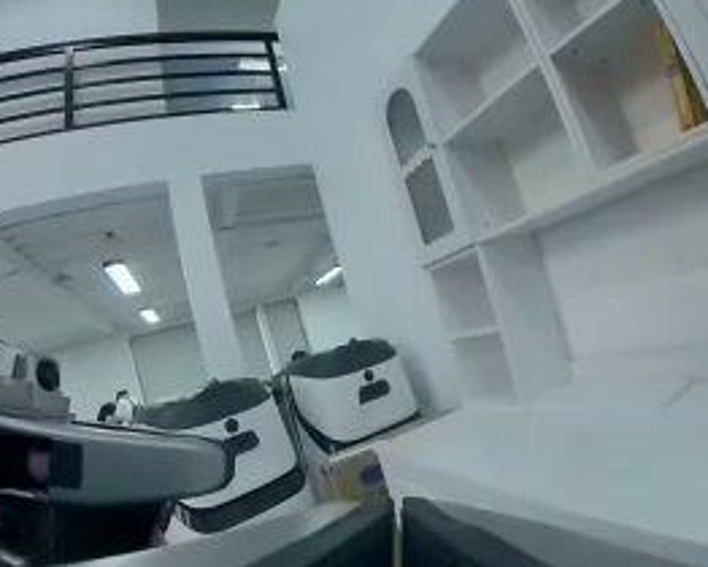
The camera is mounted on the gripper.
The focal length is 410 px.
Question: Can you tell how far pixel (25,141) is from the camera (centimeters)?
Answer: The depth is 226 centimeters.

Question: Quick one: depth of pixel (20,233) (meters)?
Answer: About 2.98 meters.

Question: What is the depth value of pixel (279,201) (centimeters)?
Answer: Looks like 384 centimeters.

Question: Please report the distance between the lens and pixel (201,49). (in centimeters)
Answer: It's 312 centimeters away.

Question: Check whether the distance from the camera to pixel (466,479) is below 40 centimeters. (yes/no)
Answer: no

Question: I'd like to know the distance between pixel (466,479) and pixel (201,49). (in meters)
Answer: Just about 3.67 meters.

